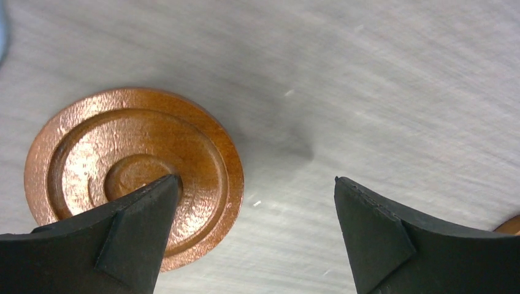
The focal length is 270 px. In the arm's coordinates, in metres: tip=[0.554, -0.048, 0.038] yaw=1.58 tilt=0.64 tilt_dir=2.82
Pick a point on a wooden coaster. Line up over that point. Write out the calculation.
Wooden coaster: at (132, 135)
Going straight down, the gripper lands at: (249, 171)
Offset right in the image ≈ -0.064 m
Offset up in the image ≈ 0.028 m
Image right, in the arm's axes = (cos(yaw), sin(yaw)) = (cos(1.58), sin(1.58)) = (-0.009, 1.000)
Image up, in the arm's axes = (-sin(yaw), cos(yaw)) = (-1.000, -0.009)
Move = offset right × image right + offset up × image up = -0.064 × (-0.009, 1.000) + 0.028 × (-1.000, -0.009) = (-0.027, -0.064) m
Target = tip + move = (0.554, -0.048) + (-0.027, -0.064) = (0.527, -0.112) m
Distance to move = √((-0.027)² + (-0.064)²) = 0.069 m
Lined up before the move (within 0.02 m)? 0.069 ≥ 0.02, so no
